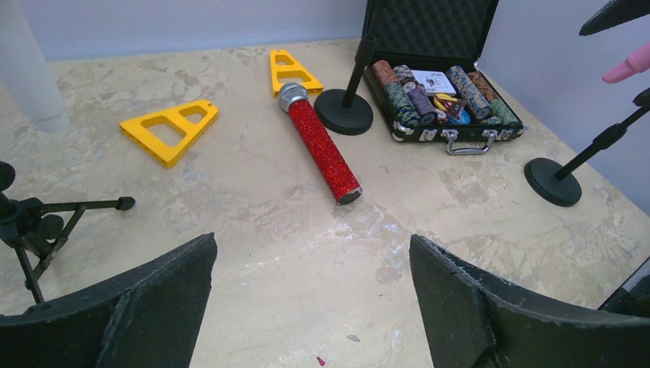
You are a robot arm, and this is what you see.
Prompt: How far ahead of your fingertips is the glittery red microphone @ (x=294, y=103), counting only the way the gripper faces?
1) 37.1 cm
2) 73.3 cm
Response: 1) 37.1 cm

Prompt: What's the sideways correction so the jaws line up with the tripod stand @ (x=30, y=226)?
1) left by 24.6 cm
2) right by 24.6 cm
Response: 1) left by 24.6 cm

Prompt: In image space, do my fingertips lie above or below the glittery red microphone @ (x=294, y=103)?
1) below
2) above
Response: 1) below

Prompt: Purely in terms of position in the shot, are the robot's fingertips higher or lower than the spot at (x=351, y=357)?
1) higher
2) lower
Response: 1) higher

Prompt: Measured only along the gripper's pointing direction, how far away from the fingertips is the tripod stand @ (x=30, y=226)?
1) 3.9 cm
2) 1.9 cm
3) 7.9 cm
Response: 3) 7.9 cm

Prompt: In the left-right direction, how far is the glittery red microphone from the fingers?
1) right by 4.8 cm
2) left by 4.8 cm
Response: 2) left by 4.8 cm

